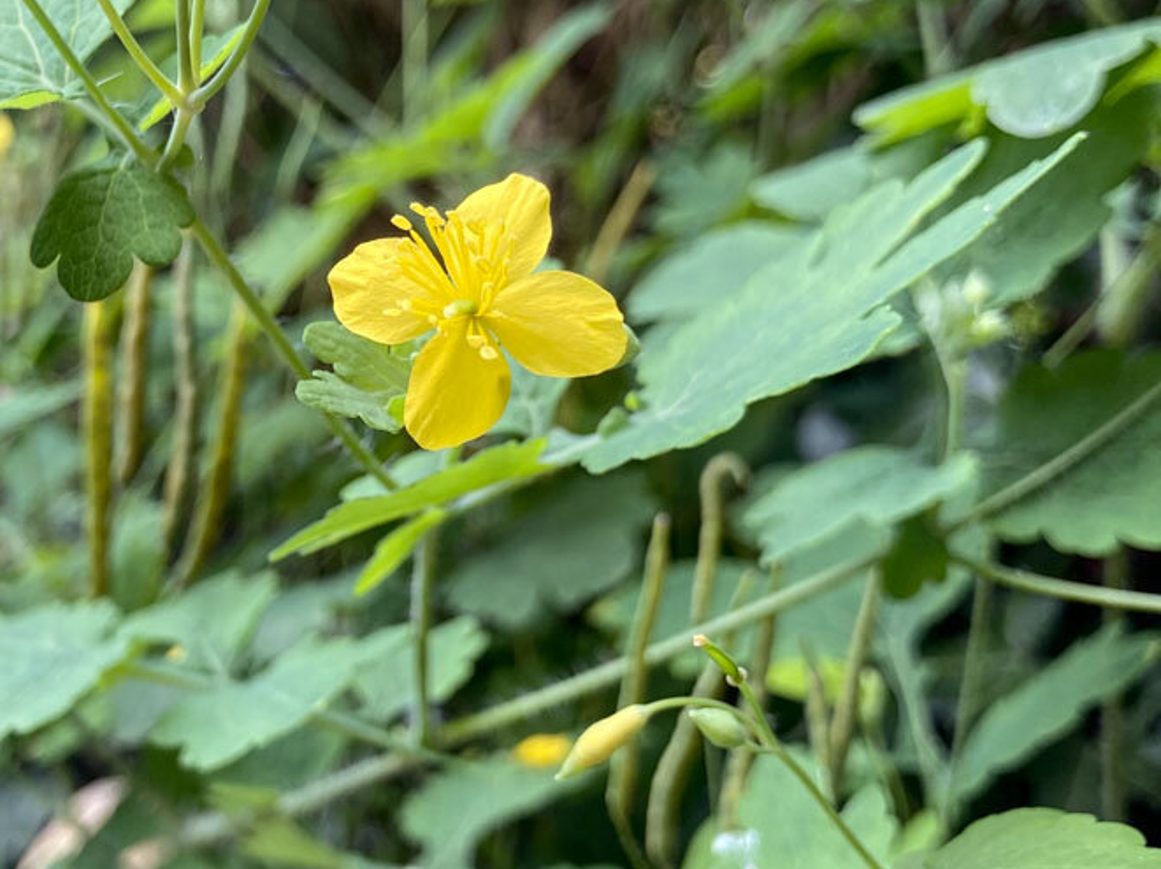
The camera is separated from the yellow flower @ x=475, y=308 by 14.7 cm.
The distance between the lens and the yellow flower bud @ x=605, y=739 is 14.6 cm.
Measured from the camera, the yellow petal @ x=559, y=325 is 14.6 cm away.
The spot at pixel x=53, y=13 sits 15.6 cm from the camera.
